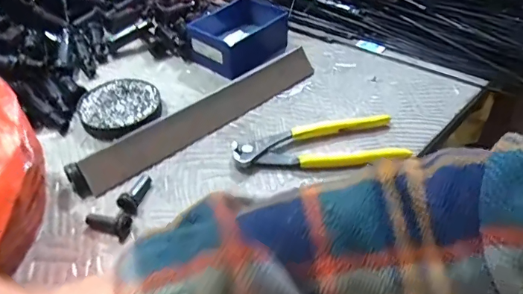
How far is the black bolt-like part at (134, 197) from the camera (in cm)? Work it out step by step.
Edges: (144, 174), (124, 212)
Real size ≈ 3.7 cm
Apparent size = √((144 − 124)² + (212 − 174)²) = 43 px
Focal length ≈ 440 px
Distance from the camera = focal length × real size / apparent size = 440 × 3.7 / 43 = 37.9 cm
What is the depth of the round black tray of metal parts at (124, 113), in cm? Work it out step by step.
Edges: (82, 125), (156, 87)
Real size ≈ 8.9 cm
Apparent size = √((156 − 82)² + (125 − 87)²) = 83 px
Distance from the camera = focal length × real size / apparent size = 440 × 8.9 / 83 = 47.2 cm
